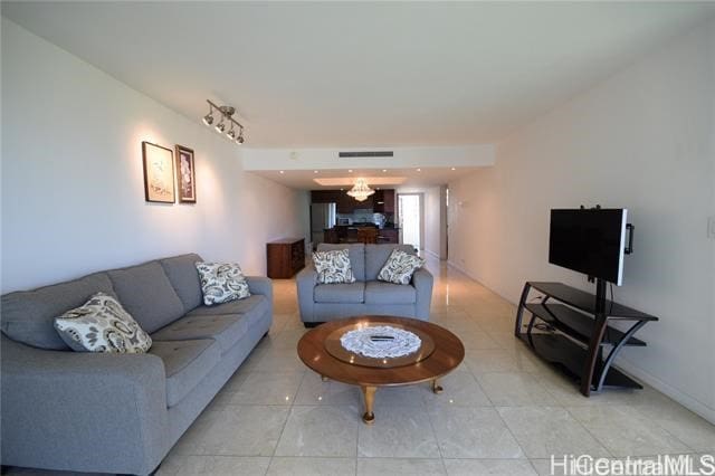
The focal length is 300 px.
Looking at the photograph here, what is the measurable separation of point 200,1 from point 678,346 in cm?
371

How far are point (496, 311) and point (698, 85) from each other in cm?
292

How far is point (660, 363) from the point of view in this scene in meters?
2.24

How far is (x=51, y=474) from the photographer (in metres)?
1.60

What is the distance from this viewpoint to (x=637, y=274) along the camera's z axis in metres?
2.42

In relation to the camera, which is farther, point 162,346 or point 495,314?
point 495,314

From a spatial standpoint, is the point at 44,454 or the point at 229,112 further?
the point at 229,112

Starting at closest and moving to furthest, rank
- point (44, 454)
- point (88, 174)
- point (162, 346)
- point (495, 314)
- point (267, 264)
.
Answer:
1. point (44, 454)
2. point (162, 346)
3. point (88, 174)
4. point (495, 314)
5. point (267, 264)

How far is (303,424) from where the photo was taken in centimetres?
197

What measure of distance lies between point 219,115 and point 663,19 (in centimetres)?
396

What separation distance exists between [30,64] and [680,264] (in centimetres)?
451

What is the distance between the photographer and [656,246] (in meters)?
2.26

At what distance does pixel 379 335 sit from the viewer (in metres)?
2.33

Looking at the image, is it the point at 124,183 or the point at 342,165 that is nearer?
the point at 124,183

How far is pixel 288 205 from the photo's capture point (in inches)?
321

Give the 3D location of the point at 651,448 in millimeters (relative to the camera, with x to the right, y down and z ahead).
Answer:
(1667, 1193, 1726)

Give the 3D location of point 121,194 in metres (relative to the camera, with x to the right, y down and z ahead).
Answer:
(-2.05, -0.37, 2.65)

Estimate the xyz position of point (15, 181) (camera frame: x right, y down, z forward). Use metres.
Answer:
(-2.09, -0.34, 1.86)

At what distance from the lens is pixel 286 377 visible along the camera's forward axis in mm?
2539

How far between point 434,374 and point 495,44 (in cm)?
221

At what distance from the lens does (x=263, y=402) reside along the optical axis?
86.5 inches

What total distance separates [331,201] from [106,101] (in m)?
7.80

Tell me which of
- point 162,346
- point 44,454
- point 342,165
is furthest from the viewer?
point 342,165
